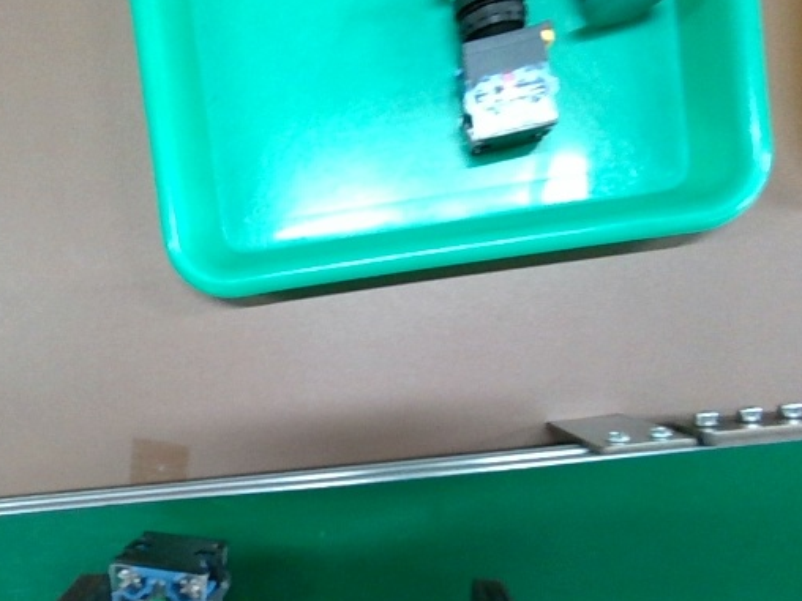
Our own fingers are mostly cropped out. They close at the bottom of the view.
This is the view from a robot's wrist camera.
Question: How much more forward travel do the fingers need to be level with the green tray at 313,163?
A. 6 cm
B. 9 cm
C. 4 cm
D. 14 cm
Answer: D.

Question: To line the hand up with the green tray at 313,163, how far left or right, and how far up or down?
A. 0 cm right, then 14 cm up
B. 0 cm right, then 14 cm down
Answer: A.

